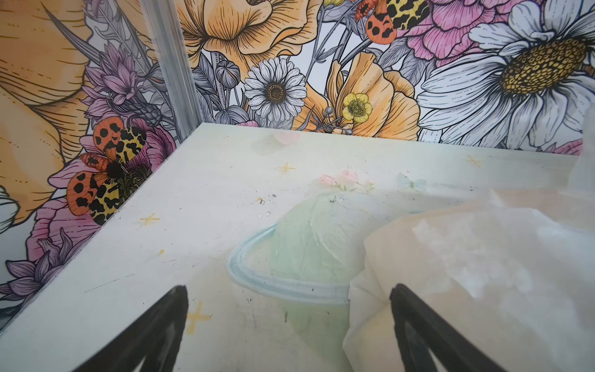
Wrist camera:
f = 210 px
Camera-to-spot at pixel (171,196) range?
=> Roughly 11.4 inches
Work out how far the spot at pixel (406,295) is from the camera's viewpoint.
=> Roughly 3.3 inches
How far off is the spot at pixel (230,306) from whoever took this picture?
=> Roughly 7.5 inches
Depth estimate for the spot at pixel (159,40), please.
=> Roughly 14.5 inches
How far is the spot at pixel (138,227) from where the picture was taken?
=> Roughly 9.9 inches
